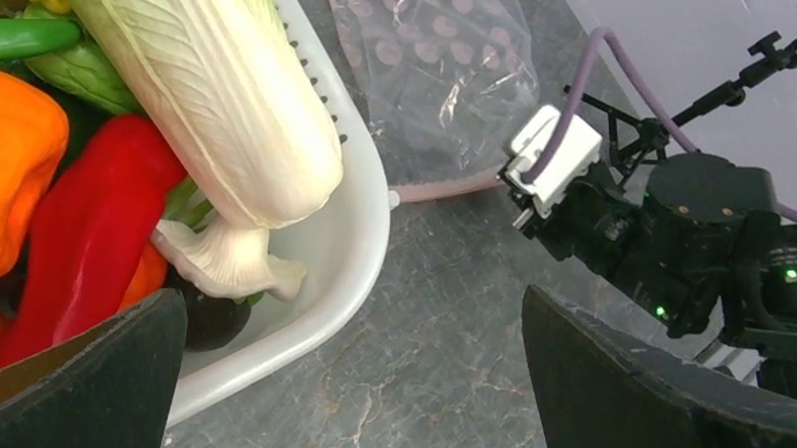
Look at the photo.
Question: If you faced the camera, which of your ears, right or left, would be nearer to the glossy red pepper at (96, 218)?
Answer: Right

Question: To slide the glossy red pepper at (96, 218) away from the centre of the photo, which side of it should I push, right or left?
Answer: Right

